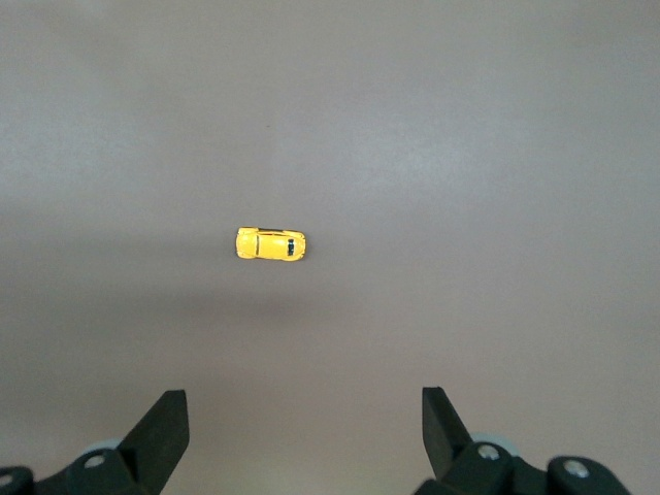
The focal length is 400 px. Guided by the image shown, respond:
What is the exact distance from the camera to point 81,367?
26.16 inches

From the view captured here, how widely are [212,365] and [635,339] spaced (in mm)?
686

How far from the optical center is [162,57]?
588 millimetres

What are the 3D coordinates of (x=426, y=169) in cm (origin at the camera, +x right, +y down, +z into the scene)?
(14.2, -12.0, 60.3)

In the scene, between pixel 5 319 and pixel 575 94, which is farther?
pixel 5 319

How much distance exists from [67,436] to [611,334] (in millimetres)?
926

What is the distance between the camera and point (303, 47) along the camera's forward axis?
1.906ft

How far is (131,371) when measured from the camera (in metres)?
0.664

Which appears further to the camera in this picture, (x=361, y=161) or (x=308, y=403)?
(x=308, y=403)

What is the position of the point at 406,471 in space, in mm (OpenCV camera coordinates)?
(128, 382, 680)

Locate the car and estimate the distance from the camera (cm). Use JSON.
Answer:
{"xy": [270, 244], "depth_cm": 58.3}

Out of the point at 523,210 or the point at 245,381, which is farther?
the point at 245,381

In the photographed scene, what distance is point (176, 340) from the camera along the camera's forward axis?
654 millimetres

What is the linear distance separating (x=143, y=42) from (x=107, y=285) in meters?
0.378

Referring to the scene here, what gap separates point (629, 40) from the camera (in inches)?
22.35

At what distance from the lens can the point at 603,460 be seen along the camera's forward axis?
0.667 metres

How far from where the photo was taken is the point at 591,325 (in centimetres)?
63.2

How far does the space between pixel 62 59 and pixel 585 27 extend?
76.7cm
